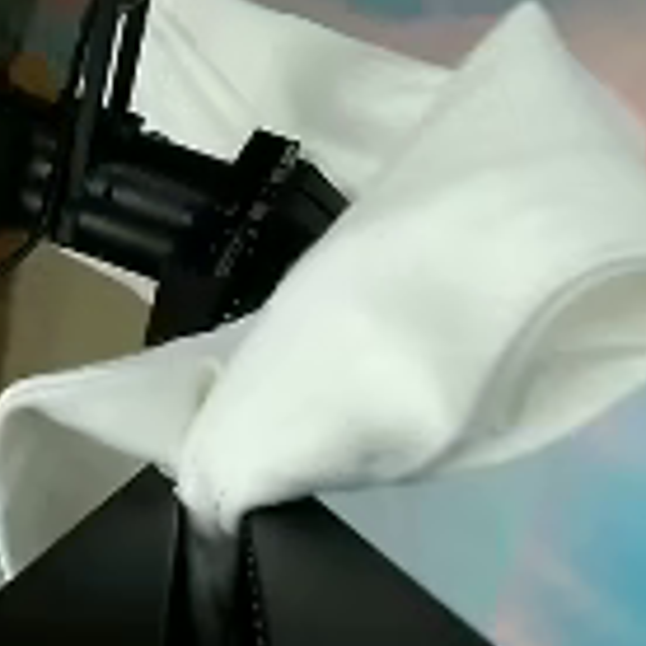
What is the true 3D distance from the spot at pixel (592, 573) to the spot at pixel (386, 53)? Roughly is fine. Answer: Roughly 27 cm.
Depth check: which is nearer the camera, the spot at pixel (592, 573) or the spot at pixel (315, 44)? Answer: Going with the spot at pixel (592, 573).
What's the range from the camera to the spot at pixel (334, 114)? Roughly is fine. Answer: About 55 cm.
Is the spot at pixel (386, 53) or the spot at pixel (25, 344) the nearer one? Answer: Looks like the spot at pixel (386, 53).
